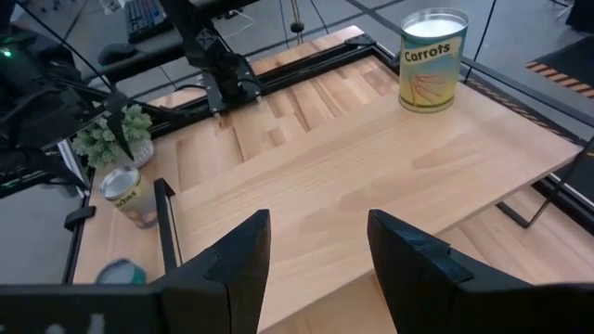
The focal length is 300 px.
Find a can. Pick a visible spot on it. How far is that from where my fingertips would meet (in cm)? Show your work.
Where the fingertips would meet: at (323, 220), depth: about 10.9 cm
Can: at (436, 26), depth: about 31.7 cm
Ahead = object depth - fingertip depth = 31.7 - 10.9 = 20.8 cm
Right of the fingertips: about 14.1 cm
Down from the fingertips: about -17.0 cm
Distance = sqrt(ahead^2 + right^2 + down^2) = sqrt(20.8^2 + 14.1^2 + (-17.0)^2) = 30.3 cm
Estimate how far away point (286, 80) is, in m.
0.76
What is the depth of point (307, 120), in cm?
65.1
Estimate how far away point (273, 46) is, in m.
2.72
